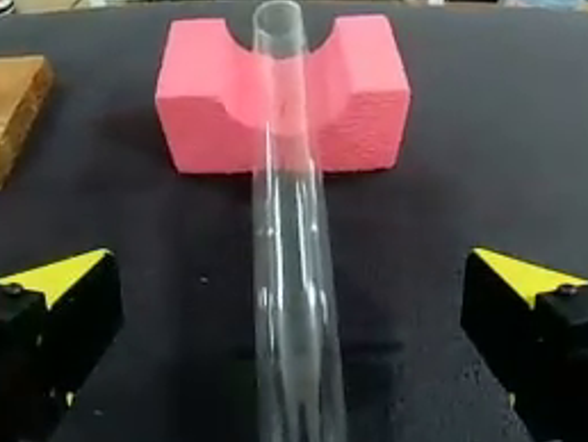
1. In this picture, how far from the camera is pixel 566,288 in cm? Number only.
8.0
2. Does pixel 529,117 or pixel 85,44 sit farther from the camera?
pixel 85,44
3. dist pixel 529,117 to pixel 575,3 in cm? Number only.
139.9
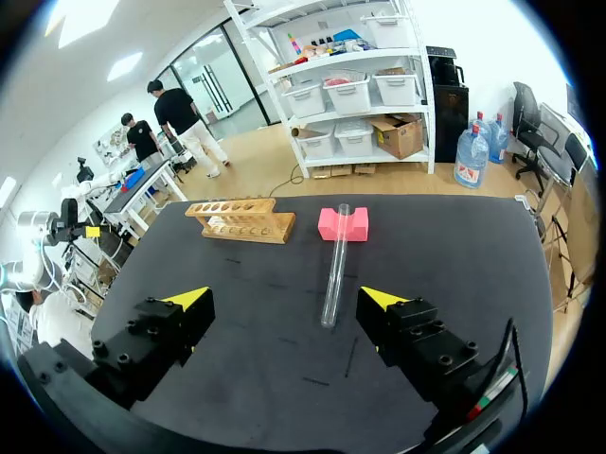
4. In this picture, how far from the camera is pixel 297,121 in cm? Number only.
142.5
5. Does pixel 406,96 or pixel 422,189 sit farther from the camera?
pixel 422,189
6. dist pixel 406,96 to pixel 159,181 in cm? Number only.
391.9
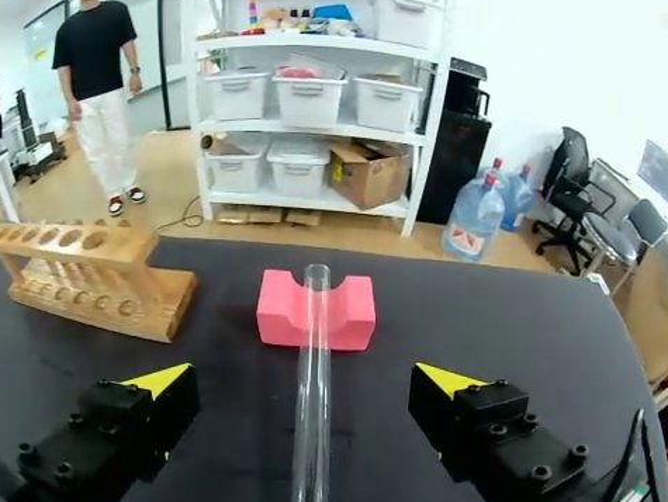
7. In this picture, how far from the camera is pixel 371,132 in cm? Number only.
126.5
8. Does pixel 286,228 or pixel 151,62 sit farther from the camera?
pixel 151,62
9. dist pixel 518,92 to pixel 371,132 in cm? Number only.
114.2
